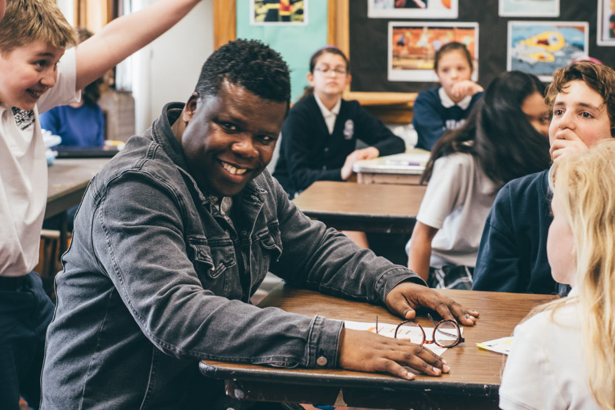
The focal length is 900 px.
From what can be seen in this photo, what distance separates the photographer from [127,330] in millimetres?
1590

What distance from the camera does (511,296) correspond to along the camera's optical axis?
2011 millimetres

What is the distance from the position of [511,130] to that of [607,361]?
164 cm

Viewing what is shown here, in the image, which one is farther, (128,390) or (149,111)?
(149,111)

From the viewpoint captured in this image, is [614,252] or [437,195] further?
[437,195]

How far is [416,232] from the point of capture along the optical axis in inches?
113

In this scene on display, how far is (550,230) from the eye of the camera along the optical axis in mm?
1377

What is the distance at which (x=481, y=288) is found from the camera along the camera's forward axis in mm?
2256

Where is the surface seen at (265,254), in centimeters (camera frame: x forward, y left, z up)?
(190, 9, -10)

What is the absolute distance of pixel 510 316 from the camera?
183 centimetres

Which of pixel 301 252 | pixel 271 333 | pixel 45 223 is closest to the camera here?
pixel 271 333

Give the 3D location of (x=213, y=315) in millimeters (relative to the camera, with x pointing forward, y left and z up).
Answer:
(1487, 156, -183)

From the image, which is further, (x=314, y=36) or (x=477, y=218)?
(x=314, y=36)

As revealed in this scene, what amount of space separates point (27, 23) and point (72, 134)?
347 cm

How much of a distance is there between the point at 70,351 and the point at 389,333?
0.58m

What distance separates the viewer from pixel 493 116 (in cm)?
277

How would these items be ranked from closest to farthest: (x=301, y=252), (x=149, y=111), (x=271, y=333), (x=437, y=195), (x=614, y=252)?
(x=614, y=252), (x=271, y=333), (x=301, y=252), (x=437, y=195), (x=149, y=111)

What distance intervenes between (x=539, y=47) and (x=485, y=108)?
2.91 m

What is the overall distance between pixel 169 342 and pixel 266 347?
0.16m

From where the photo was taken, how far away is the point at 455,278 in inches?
114

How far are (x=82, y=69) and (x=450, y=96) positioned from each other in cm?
310

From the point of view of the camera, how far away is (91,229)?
1.58m

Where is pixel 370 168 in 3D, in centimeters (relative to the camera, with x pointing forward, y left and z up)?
(439, -31, 18)
